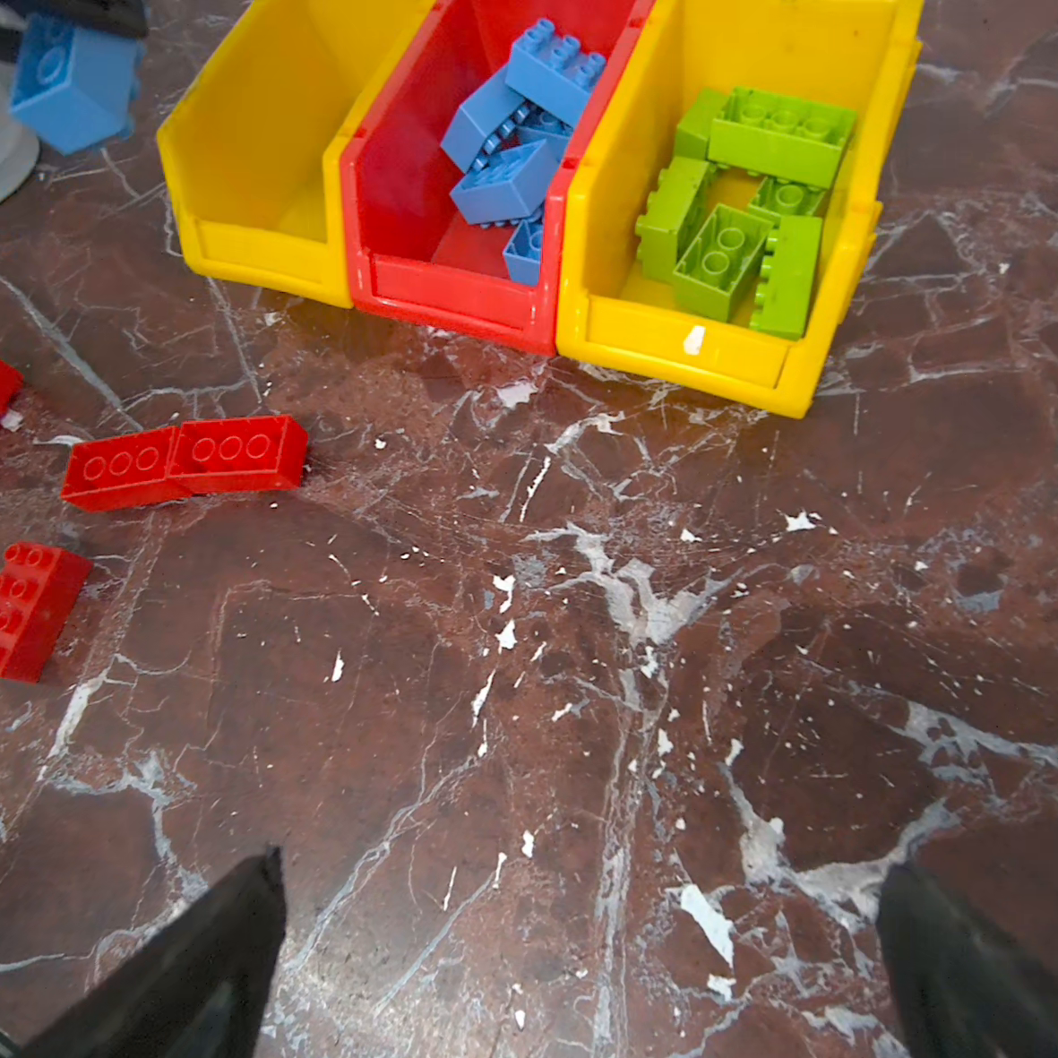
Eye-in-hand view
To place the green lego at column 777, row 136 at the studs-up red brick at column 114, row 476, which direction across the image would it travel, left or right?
left
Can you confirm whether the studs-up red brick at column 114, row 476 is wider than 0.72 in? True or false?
true
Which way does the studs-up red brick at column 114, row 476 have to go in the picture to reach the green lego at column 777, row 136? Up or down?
up
